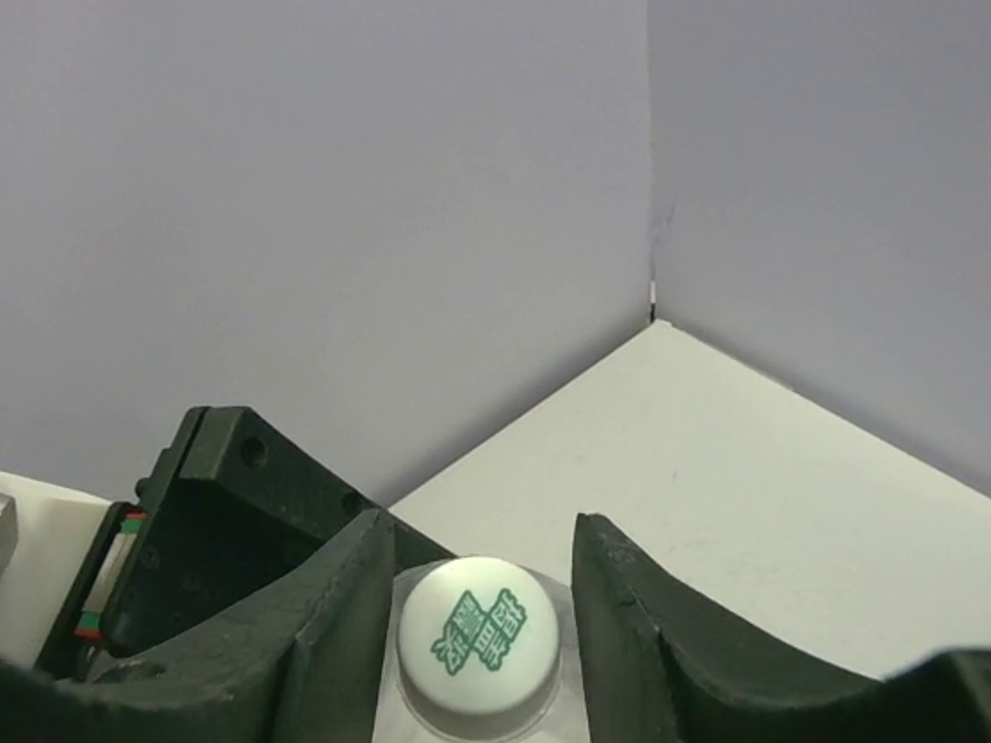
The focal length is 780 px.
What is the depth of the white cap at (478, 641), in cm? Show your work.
Physical size ~ 2.7 cm
Edges: (478, 558), (478, 717)
Apparent size = 717 - 558 = 159 px
Depth = focal length * physical size / apparent size = 780 * 2.7 / 159 = 13.2 cm
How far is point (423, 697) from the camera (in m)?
0.131
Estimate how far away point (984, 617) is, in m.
0.670
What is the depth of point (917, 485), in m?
0.777
